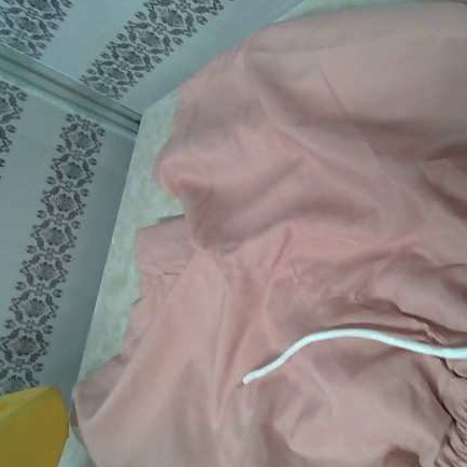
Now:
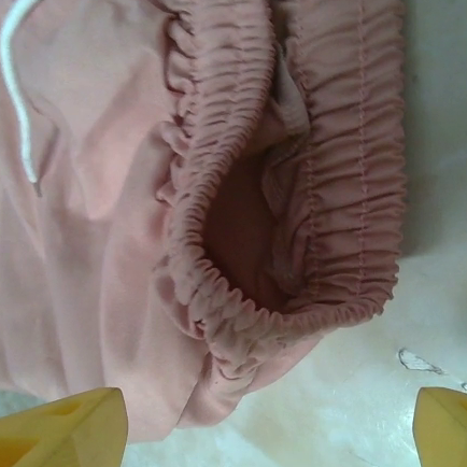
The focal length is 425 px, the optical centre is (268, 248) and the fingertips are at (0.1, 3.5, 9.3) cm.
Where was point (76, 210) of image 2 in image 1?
[280, 432]
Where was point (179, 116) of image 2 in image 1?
out of view
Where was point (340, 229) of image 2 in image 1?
out of view
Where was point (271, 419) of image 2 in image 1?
out of view
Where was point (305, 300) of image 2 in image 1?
out of view
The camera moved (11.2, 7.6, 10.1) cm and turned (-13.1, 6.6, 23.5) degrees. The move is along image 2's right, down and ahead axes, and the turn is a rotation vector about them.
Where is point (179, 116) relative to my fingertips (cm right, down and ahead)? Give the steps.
In image 1: out of view, so can't triangulate
Depth: about 13.4 cm
Right of the camera = (x - centre x) * depth / focal length = (179 - 268) * 13.4 / 425 = -2.8 cm
Down from the camera = (y - centre y) * depth / focal length = (116 - 248) * 13.4 / 425 = -4.2 cm
Offset = (right, down, depth) - fingertips = (-2.8, -4.2, 13.4) - (0.1, 3.5, 9.3) = (-2.9, -7.7, 4.1) cm
Is that point where the fingertips would close? no
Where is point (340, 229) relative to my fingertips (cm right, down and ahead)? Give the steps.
In image 1: out of view, so can't triangulate
Depth: about 10.9 cm
Right of the camera = (x - centre x) * depth / focal length = (340 - 268) * 10.9 / 425 = 1.8 cm
Down from the camera = (y - centre y) * depth / focal length = (229 - 248) * 10.9 / 425 = -0.5 cm
Offset = (right, down, depth) - fingertips = (1.8, -0.5, 10.9) - (0.1, 3.5, 9.3) = (1.7, -4.0, 1.6) cm
Is that point where the fingertips would close? no
